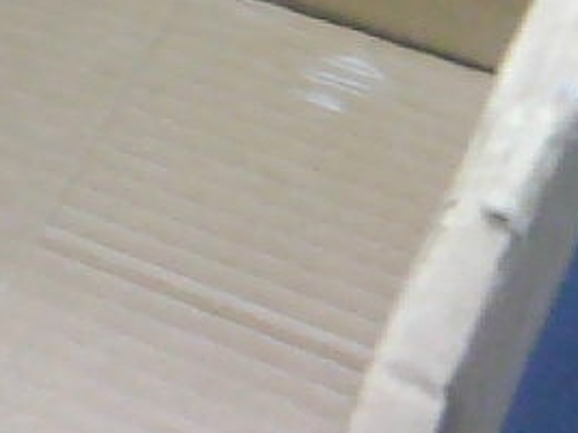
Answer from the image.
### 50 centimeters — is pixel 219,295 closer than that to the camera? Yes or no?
yes

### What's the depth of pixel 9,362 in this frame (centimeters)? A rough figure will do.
32 centimeters

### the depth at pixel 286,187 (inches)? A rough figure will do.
13 inches

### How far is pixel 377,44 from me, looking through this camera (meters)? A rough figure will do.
0.36 meters

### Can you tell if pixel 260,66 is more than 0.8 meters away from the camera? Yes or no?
no

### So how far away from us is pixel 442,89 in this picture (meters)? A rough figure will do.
0.34 meters

